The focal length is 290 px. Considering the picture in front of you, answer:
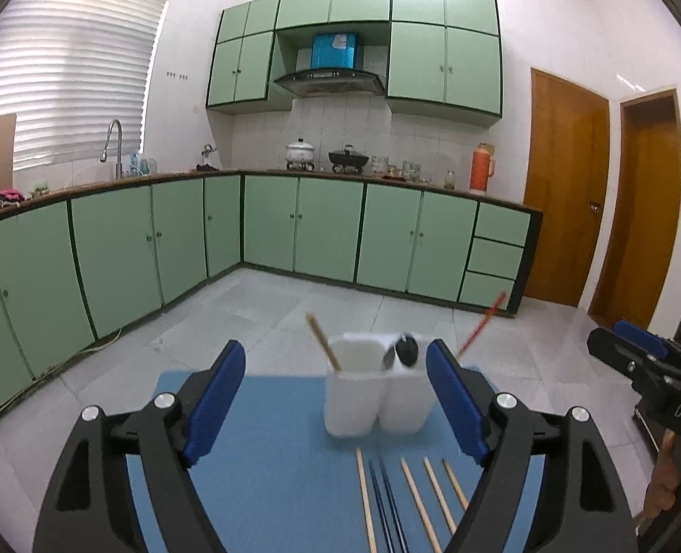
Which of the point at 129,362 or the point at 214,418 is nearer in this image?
the point at 214,418

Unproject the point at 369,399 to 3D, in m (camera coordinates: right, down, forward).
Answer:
(0.034, 0.141, 0.303)

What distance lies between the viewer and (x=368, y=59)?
1.897 m

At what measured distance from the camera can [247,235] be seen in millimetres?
2145

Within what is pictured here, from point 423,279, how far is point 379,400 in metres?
1.639

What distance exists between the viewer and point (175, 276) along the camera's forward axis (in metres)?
1.494

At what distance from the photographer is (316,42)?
1.684 m

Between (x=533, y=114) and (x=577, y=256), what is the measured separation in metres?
1.299

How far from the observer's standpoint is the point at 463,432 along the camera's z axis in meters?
0.076

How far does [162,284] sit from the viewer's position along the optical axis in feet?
4.591

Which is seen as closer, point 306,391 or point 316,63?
point 306,391

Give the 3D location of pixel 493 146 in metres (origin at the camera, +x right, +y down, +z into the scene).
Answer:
(1.236, -1.042, 1.871)

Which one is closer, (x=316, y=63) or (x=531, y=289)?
(x=316, y=63)

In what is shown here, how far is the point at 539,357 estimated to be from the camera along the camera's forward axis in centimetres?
133.7

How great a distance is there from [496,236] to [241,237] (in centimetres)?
187.4

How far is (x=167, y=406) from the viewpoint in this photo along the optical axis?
67 mm

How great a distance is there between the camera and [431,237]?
175.0cm

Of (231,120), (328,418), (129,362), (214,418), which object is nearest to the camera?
(214,418)

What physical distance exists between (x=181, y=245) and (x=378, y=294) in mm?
1358

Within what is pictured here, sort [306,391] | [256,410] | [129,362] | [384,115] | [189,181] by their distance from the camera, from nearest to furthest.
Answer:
[256,410] < [306,391] < [129,362] < [189,181] < [384,115]

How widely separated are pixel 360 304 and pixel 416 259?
0.472 m

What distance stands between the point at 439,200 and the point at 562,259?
144.9cm

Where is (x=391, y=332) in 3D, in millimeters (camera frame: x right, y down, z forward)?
(283, 309, 1547)
